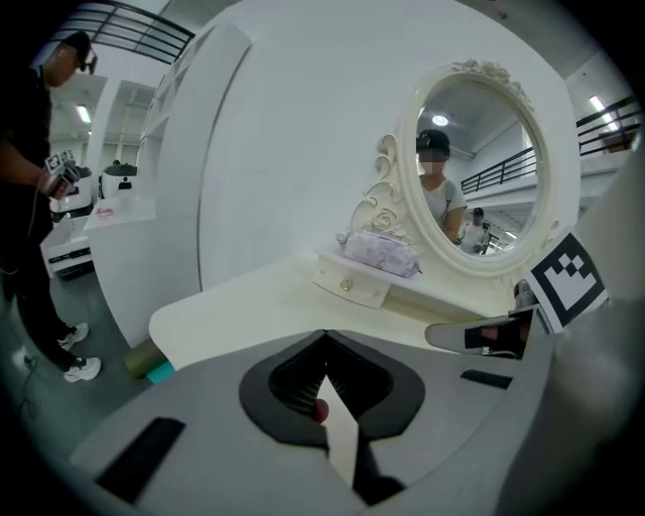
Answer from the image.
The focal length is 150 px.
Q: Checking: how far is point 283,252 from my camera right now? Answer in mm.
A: approximately 545 mm
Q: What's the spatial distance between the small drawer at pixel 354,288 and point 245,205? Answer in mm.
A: approximately 541 mm
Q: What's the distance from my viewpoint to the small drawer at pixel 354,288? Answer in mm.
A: approximately 319 mm
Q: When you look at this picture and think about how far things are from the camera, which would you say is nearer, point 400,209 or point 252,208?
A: point 400,209
